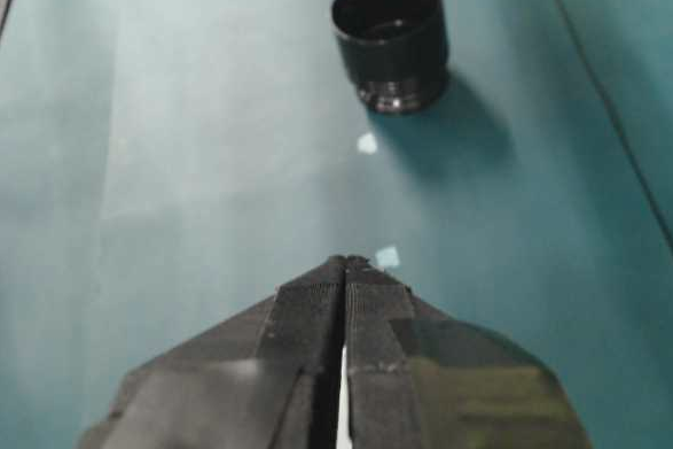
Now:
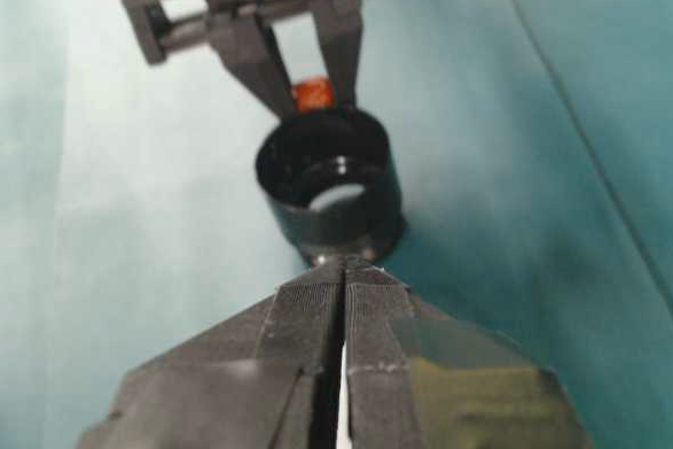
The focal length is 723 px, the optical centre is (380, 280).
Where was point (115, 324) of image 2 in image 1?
[154, 338]
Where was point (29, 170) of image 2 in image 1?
[73, 174]
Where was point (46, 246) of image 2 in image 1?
[87, 253]
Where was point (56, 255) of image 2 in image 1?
[97, 263]
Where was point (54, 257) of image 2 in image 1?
[95, 265]
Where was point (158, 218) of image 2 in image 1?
[202, 232]
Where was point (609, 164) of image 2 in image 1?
[665, 204]
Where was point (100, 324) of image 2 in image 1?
[139, 337]
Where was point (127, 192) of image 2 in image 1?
[171, 202]
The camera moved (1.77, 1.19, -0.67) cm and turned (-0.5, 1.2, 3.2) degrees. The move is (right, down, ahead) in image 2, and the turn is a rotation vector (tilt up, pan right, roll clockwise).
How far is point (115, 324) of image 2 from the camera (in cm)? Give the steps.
Same point in image 1: (154, 338)
Lens distortion: small
With the camera's turn undone = (154, 338) rotated by (0.5, -1.2, -3.2) degrees = (141, 345)
Disparity in x = 141 − 115 = 26 px
Pixels from centre = 141 − 380 = -239 px
Depth = (focal length × move right − pixels from centre × move ahead) ÷ disparity = (723 × 1.77 − (-239) × (-0.67)) ÷ 26 = (1279.71 − 160.13) ÷ 26 = 1119.58 ÷ 26 = 43.1 cm
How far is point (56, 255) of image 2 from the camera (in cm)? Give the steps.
Same point in image 1: (97, 263)
Lens distortion: small
With the camera's turn undone = (97, 263) rotated by (0.5, -1.2, -3.2) degrees = (79, 273)
Disparity in x = 79 − 56 = 23 px
Pixels from centre = 79 − 380 = -301 px
Depth = (focal length × move right − pixels from centre × move ahead) ÷ disparity = (723 × 1.77 − (-301) × (-0.67)) ÷ 23 = (1279.71 − 201.67) ÷ 23 = 1078.04 ÷ 23 = 46.9 cm
